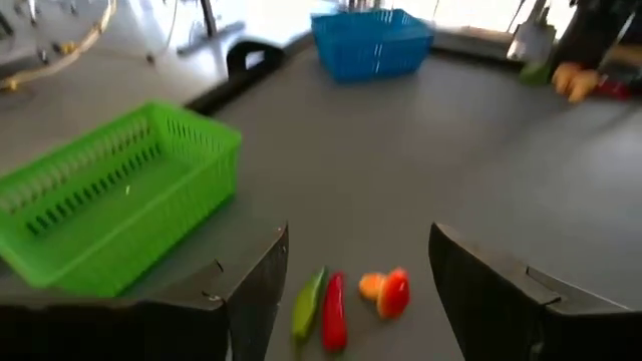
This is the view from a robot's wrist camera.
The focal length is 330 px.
Is it false that the green basket seen at <101, 205> sits left of the photo's centre? -> no
In a per-half count of items, which half's total, left or right, does the green basket seen at <101, 205> not add to? -> right
